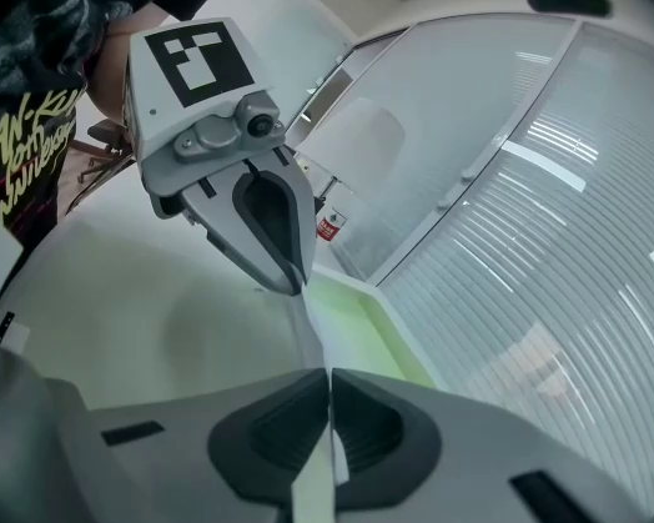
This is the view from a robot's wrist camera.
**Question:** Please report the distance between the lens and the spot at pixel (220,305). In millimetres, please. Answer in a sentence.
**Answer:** The spot at pixel (220,305) lies at roughly 201 mm from the camera.

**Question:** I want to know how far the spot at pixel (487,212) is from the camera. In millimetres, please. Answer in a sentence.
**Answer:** From where the picture was taken, the spot at pixel (487,212) is about 331 mm away.

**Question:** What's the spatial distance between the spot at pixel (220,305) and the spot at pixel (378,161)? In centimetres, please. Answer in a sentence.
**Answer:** The actual distance between the spot at pixel (220,305) and the spot at pixel (378,161) is close to 35.7 cm.

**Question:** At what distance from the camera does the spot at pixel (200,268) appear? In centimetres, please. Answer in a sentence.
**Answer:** The estimated depth of the spot at pixel (200,268) from the camera is 22.3 cm.

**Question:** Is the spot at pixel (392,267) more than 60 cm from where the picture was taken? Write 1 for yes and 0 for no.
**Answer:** 0

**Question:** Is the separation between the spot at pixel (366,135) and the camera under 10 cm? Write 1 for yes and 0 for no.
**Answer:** 0

